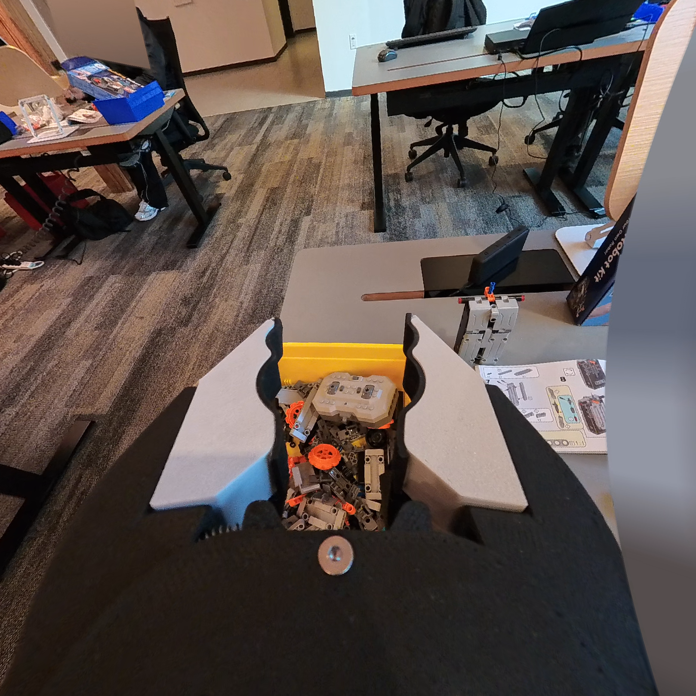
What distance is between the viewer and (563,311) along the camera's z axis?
491 millimetres

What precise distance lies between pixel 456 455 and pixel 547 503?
0.019 m

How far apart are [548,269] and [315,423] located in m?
0.499

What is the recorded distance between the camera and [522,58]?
1.175 m

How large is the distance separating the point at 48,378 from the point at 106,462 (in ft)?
2.272

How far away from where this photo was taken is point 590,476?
1.145ft

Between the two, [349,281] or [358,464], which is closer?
[358,464]

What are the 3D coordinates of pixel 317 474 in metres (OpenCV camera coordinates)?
(-0.038, 0.157, 0.371)

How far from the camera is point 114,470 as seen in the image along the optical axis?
0.068 metres

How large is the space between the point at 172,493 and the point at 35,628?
0.079 feet

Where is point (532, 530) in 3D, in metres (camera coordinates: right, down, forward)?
(0.035, 0.034, 0.057)

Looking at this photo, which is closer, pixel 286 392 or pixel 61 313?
pixel 286 392

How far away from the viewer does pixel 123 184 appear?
106.04 inches

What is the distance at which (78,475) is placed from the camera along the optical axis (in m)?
1.186

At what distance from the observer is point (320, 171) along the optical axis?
2543 mm

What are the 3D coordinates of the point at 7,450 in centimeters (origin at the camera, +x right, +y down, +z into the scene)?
(-147.5, 44.4, 129.1)

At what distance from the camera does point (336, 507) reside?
1.078 feet

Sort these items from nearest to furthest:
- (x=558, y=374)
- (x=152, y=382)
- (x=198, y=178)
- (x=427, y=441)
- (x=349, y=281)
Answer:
(x=427, y=441)
(x=558, y=374)
(x=349, y=281)
(x=152, y=382)
(x=198, y=178)

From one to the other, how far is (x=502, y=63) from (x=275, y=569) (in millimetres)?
1718

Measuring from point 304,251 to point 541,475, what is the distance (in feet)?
2.217

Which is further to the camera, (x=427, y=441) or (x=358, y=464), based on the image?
(x=358, y=464)

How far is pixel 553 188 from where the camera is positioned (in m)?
1.943

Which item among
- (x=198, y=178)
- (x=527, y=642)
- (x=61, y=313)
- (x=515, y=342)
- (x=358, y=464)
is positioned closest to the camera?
(x=527, y=642)
